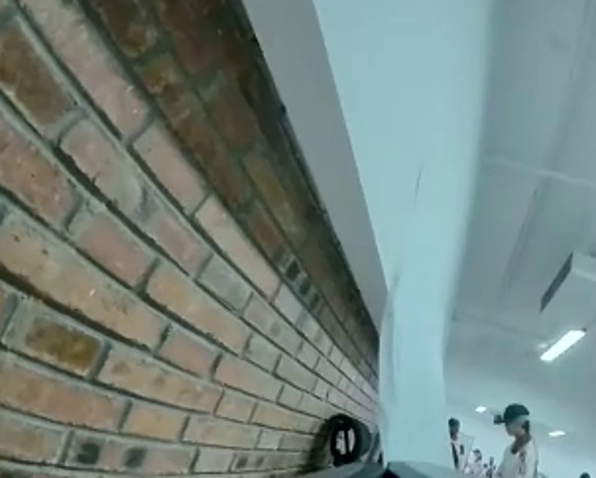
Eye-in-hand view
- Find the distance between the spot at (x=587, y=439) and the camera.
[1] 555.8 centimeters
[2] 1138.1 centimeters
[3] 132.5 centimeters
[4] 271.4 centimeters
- [4]
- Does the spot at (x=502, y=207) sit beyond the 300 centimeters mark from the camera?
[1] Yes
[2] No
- [2]
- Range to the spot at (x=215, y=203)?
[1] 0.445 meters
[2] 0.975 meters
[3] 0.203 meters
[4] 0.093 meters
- [1]
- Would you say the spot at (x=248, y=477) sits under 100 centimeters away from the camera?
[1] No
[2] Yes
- [2]
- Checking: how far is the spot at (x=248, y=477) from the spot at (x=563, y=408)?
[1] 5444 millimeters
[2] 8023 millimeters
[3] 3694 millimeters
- [1]
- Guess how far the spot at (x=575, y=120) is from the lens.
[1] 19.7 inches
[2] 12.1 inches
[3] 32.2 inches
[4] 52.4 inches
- [4]
